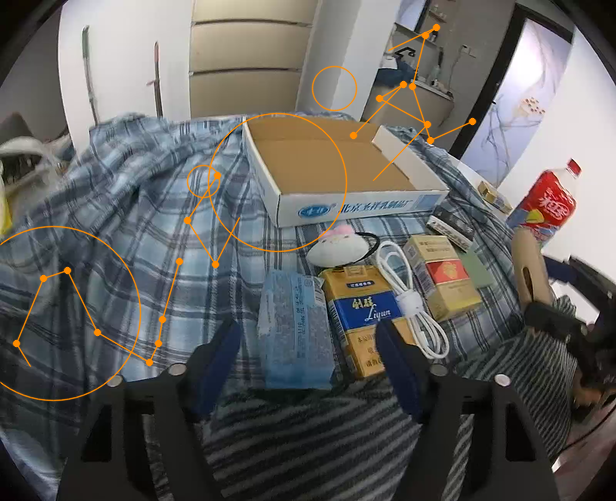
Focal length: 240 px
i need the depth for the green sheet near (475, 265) Approximately 244 mm
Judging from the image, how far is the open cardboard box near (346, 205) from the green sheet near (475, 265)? Approximately 185 mm
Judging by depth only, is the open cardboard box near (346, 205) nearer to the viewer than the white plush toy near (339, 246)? Nope
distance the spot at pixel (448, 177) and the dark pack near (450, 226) Approximately 138 mm
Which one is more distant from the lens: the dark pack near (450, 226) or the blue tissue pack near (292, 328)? The dark pack
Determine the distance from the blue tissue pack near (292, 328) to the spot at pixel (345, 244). Approximately 74 mm
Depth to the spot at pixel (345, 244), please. Approximately 173 mm
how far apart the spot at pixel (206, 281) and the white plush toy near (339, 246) Approximately 107 mm
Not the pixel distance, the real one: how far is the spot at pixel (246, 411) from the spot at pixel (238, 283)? Approximately 92 mm
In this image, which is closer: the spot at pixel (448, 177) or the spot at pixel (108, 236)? The spot at pixel (108, 236)
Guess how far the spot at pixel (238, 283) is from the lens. Approximately 167 mm
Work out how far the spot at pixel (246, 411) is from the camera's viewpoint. Approximately 99 mm
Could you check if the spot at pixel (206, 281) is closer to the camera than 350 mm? Yep
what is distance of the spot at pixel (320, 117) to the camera Approximately 315 mm
